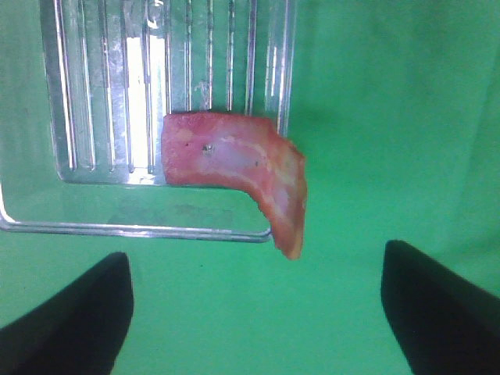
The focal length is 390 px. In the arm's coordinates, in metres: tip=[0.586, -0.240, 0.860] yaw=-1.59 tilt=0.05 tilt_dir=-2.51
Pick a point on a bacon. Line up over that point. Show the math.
Bacon: pixel (235, 151)
Spot straight below the gripper: (241, 158)
Offset right in the image ~ -0.003 m
Offset up in the image ~ 0.003 m
Image right, in the arm's axes = (cos(yaw), sin(yaw)) = (cos(-1.59), sin(-1.59)) = (-0.019, -1.000)
Image up, in the arm's axes = (-sin(yaw), cos(yaw)) = (1.000, -0.019)
Move = offset right * image right + offset up * image up = -0.003 * (-0.019, -1.000) + 0.003 * (1.000, -0.019) = (0.003, 0.003) m
New position = tip + move = (0.586, -0.240) + (0.003, 0.003) = (0.589, -0.237) m
Length of the move = sqrt(0.003**2 + 0.003**2) = 0.004 m
Already lined up (within 0.02 m)? 0.004 < 0.02, so yes
